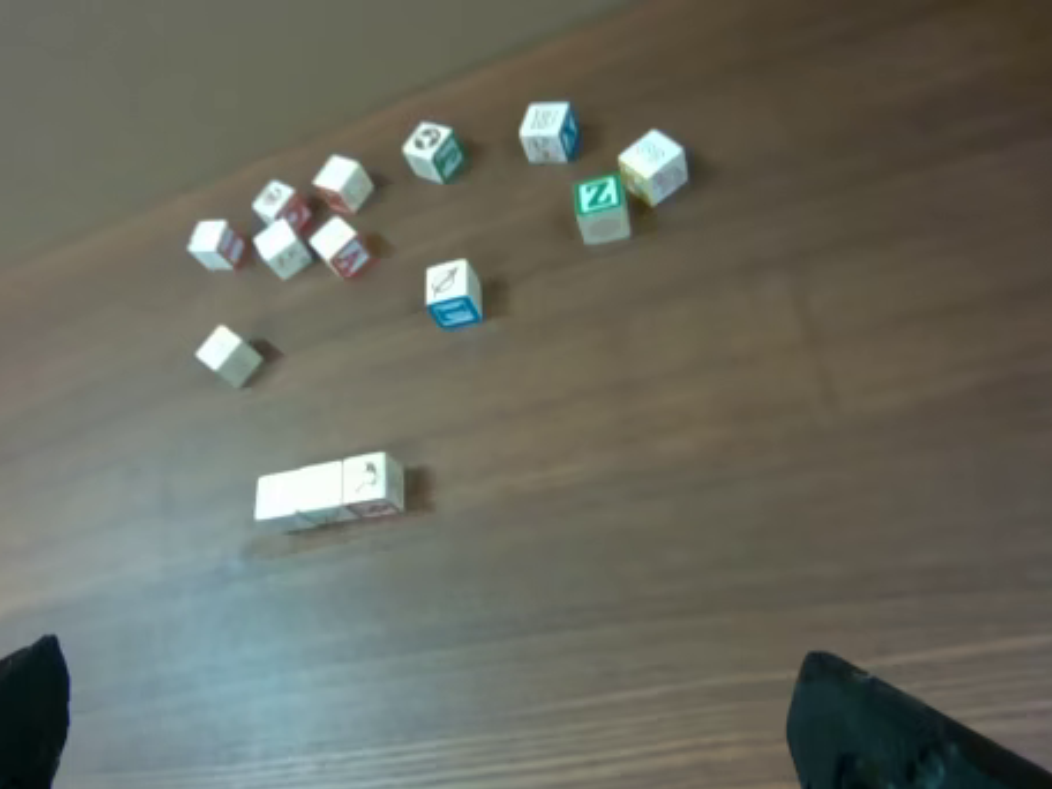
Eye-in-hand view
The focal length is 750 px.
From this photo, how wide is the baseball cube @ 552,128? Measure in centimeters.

around 4.2cm

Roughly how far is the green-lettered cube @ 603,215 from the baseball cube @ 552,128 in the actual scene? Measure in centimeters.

around 9.0cm

